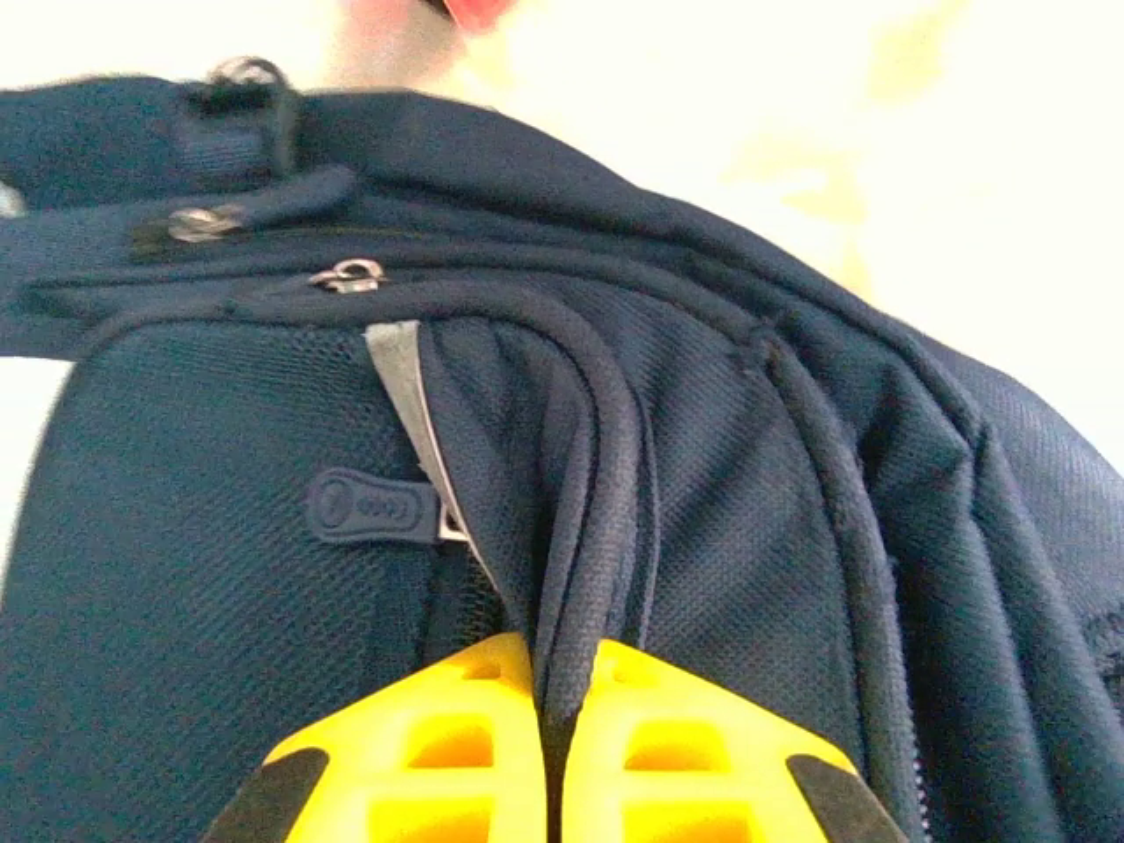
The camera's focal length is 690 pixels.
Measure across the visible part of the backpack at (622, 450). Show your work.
Actual size ≈ 20.4 cm
Endpoints: (41, 450), (1093, 450)
Size in the image = 1093 − 41 = 1052 px
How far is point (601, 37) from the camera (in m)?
0.20
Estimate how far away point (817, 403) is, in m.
0.12
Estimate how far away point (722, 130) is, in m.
0.18
